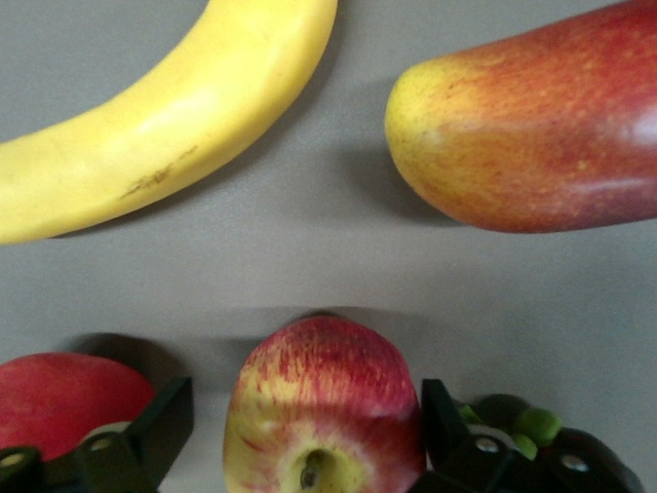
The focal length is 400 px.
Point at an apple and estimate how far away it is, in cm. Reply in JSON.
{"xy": [324, 418], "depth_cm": 11.4}
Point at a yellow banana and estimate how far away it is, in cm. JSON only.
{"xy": [87, 169], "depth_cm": 13.0}
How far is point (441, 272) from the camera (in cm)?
16.8
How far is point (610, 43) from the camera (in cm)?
10.2
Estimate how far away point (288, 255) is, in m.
0.17
